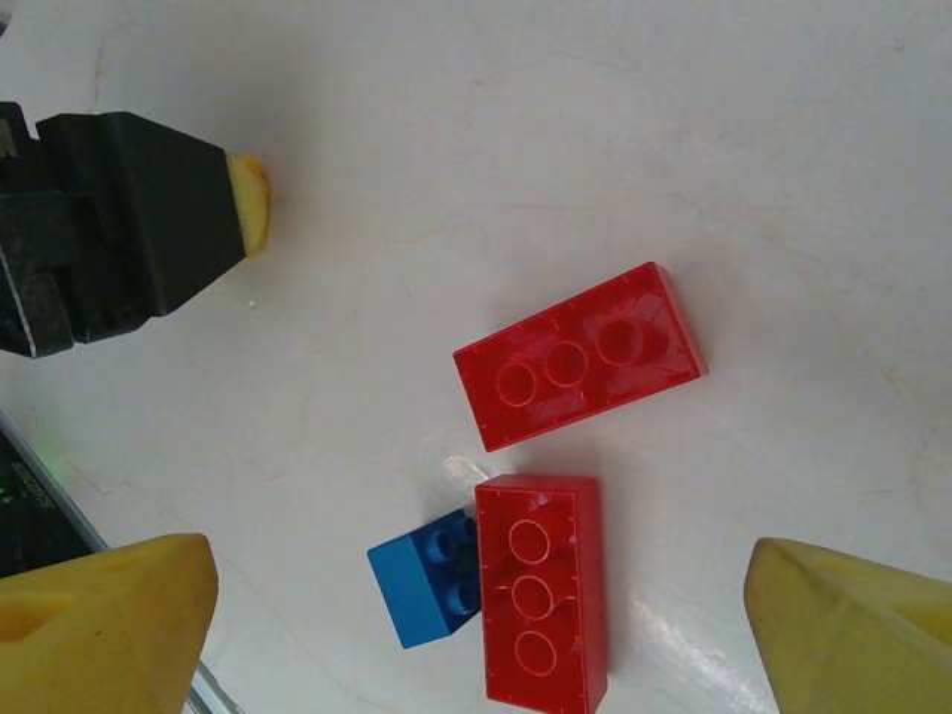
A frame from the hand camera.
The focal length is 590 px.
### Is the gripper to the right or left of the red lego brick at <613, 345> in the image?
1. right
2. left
2.

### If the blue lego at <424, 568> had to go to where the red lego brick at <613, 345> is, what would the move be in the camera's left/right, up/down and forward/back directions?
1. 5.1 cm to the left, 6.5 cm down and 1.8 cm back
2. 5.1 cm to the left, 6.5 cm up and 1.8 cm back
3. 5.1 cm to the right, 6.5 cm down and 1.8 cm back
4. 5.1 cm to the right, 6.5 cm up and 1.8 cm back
4.

